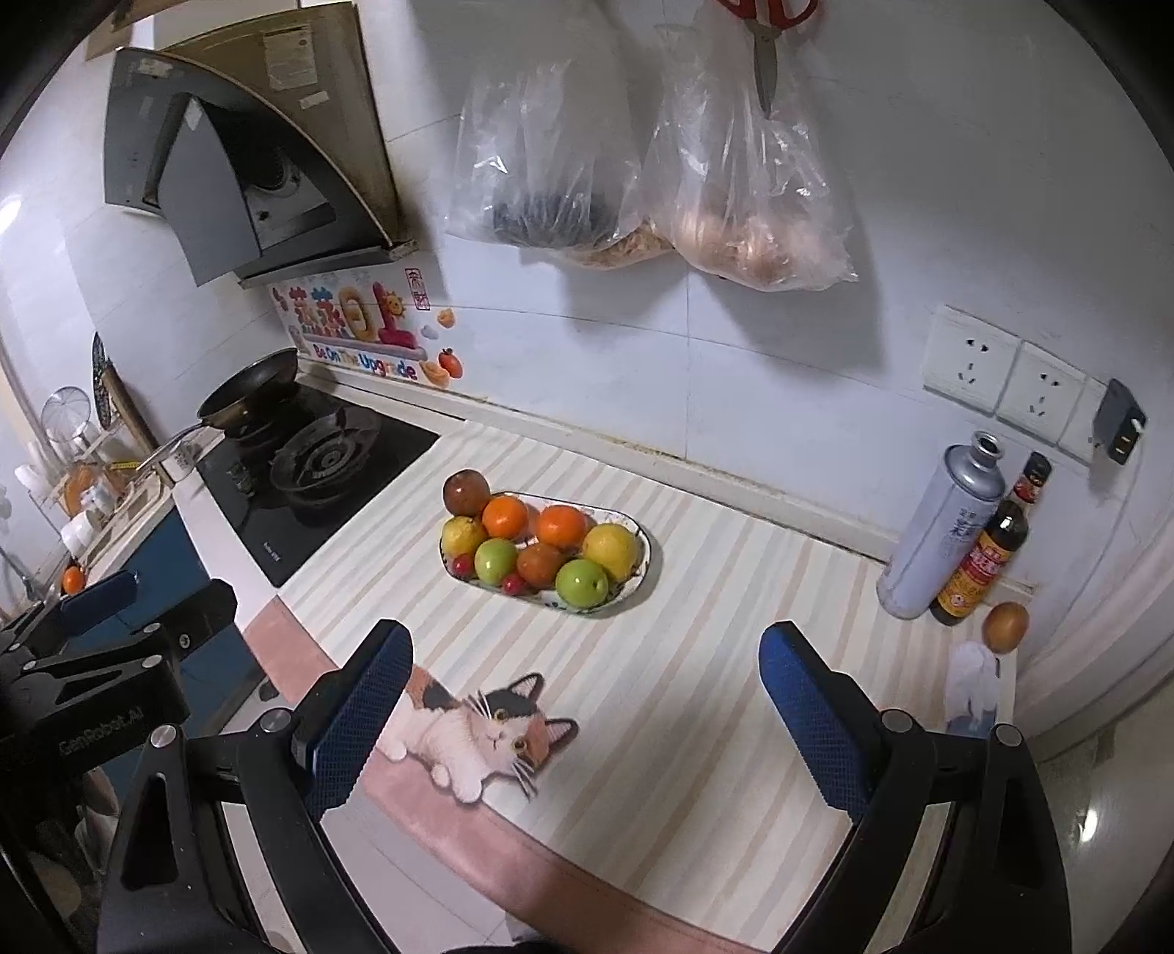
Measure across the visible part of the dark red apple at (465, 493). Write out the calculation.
Real size: about 6.5 cm
Endpoints: (442, 493), (491, 493)
Size in the image = 491 - 442 = 49 px
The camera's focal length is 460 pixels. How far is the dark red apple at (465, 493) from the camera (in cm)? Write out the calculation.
Depth = focal length * real size / size in the image = 460 * 6.5 / 49 = 61.0 cm
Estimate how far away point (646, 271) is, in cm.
45.3
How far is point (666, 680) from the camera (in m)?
0.45
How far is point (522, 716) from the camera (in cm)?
43.6
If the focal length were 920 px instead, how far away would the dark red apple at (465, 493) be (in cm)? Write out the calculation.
Depth = focal length * real size / size in the image = 920 * 6.5 / 49 = 122.0 cm
